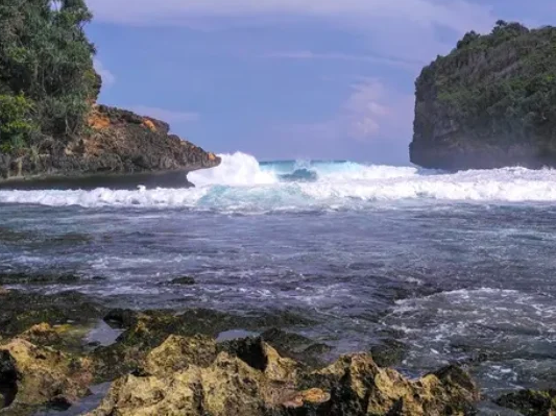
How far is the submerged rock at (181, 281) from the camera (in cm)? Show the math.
Edges: (169, 281), (196, 281)
Real size ≈ 34.8 cm
Apparent size = 196 - 169 = 27 px
Focal length ≈ 660 px
Distance = focal length · real size / apparent size = 660 · 34.8 / 27 = 850.7 cm
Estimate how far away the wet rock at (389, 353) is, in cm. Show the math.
Edges: (369, 351), (405, 351)
Real size ≈ 30.6 cm
Apparent size = 405 - 369 = 36 px
Distance = focal length · real size / apparent size = 660 · 30.6 / 36 = 561.0 cm
